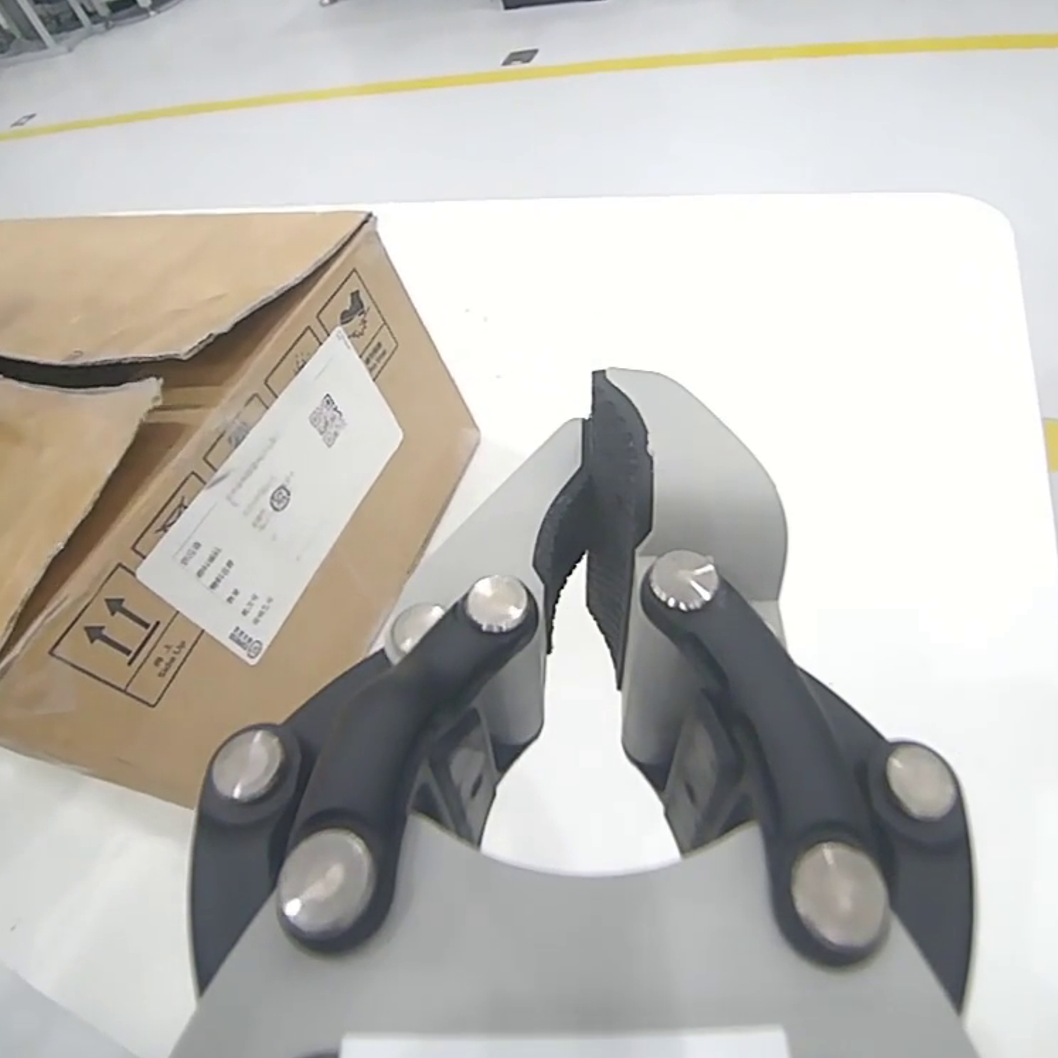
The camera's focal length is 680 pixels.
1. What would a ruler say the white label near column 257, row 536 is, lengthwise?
123 mm.
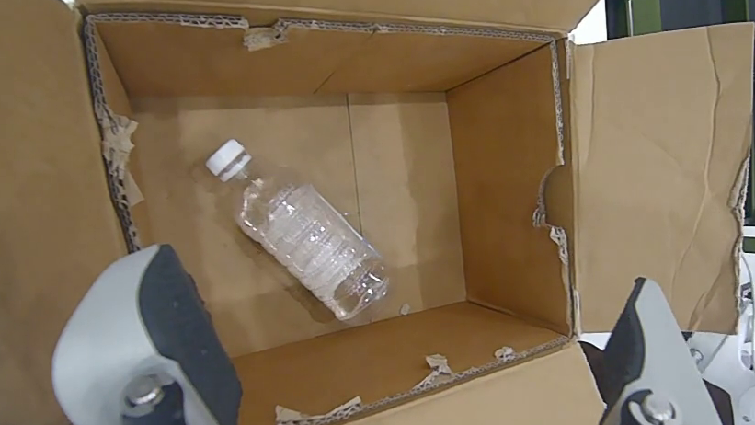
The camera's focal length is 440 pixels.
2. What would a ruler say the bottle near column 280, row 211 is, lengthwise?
186 mm.
